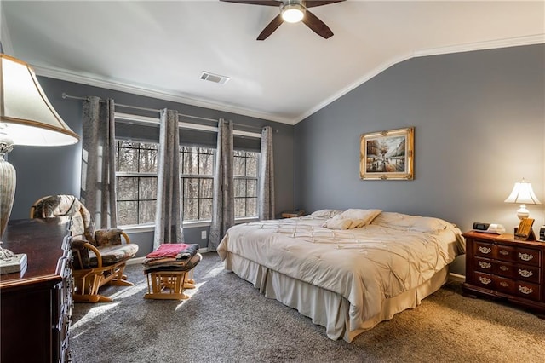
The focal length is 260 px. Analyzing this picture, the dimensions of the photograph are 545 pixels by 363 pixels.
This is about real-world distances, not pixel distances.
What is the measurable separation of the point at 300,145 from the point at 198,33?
3.29 meters

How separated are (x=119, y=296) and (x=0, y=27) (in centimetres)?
285

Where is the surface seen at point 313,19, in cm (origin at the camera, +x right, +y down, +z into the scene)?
(39, -154, 246)

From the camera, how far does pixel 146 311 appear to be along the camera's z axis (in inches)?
97.0

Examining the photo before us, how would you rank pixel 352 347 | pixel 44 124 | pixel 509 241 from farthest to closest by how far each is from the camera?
1. pixel 509 241
2. pixel 352 347
3. pixel 44 124

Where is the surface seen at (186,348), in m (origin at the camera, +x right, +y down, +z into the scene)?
(-0.63, 1.24, 1.92)

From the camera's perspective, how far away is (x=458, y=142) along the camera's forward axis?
3.42m

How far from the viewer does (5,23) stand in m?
2.55

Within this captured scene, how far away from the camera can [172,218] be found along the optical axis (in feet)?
13.5

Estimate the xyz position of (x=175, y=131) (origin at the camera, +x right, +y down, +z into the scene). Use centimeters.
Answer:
(-154, -80, 415)

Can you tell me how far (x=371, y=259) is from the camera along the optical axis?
2.06 m

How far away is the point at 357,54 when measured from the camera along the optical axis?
3652 mm

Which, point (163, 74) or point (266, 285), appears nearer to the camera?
point (266, 285)

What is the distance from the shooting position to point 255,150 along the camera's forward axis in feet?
17.3

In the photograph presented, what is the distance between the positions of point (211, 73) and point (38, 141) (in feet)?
9.44

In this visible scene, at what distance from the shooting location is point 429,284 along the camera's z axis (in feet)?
9.31

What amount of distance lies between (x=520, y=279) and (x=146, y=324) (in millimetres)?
3557

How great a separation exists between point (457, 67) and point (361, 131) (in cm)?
153

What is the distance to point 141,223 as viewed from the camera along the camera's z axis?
4.05m

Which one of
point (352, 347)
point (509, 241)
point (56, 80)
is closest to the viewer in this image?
point (352, 347)

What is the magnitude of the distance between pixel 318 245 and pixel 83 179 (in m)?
3.17

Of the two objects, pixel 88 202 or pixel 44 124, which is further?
pixel 88 202
